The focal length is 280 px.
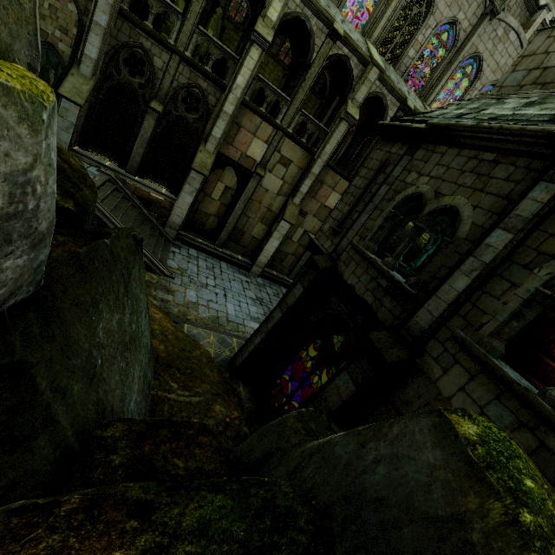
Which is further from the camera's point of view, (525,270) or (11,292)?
(525,270)

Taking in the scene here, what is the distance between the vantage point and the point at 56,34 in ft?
39.4

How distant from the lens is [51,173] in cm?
148

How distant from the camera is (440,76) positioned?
63.2ft

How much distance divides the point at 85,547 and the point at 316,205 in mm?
18935

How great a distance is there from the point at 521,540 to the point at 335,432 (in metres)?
2.67

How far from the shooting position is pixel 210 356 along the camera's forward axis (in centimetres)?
999

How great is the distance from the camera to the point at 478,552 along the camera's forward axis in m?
1.19

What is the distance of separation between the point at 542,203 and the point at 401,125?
490cm

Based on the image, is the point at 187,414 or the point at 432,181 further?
the point at 187,414

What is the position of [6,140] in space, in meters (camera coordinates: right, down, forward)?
(-1.15, -0.58, 1.18)

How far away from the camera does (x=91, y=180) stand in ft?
13.7

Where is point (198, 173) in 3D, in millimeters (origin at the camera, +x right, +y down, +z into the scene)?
(-4320, -5690, 15109)

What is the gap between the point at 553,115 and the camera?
5.32m

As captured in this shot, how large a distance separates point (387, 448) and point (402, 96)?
20.3 metres

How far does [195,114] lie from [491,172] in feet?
46.9

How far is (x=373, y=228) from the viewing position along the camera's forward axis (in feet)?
24.7

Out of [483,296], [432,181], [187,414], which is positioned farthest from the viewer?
[187,414]

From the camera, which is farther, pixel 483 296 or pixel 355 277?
pixel 355 277

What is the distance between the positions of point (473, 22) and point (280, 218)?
1826 centimetres

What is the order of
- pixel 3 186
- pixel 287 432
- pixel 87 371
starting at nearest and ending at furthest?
1. pixel 3 186
2. pixel 87 371
3. pixel 287 432

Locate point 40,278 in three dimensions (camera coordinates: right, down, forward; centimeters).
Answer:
(-163, 1, 191)

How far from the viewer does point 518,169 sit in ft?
16.2
